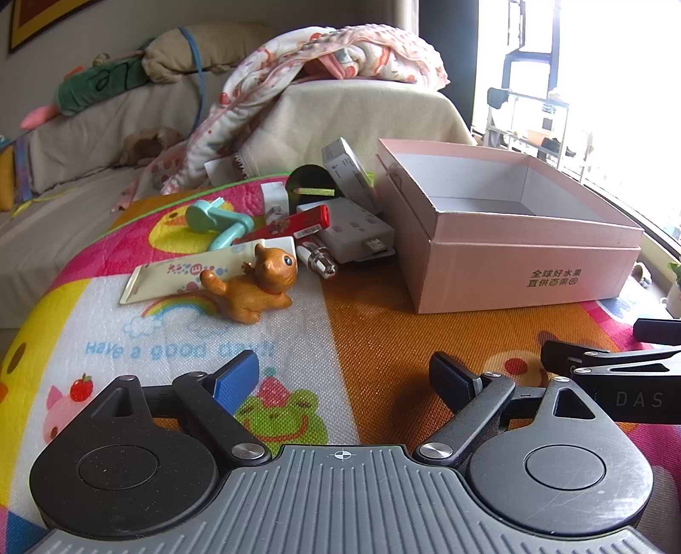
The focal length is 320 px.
### the depth at pixel <419, 395>? Use centimetres. Reply in plain English.
I'd say 14.5 cm.

### I'm wondering how far pixel <419, 395> is from pixel <514, 257>. Use centimetres. Reply in plain English.
I'd say 9.8 cm.

### Is pixel <468, 252> in front of pixel <262, 434>, as seen from the camera? Return a boolean.
False

